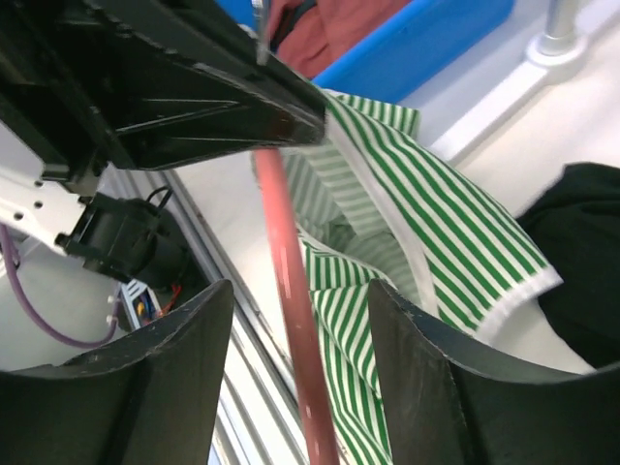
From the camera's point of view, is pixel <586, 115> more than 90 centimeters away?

no

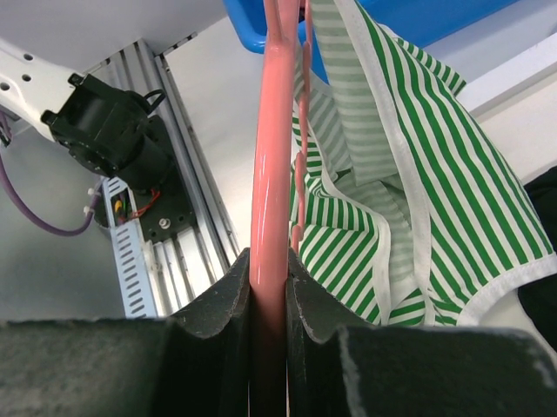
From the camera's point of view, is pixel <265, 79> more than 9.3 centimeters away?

yes

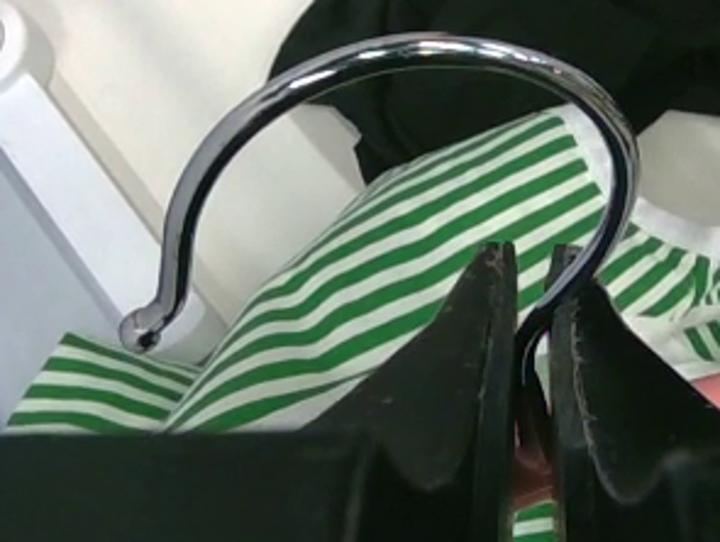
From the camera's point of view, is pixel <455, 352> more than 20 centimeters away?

no

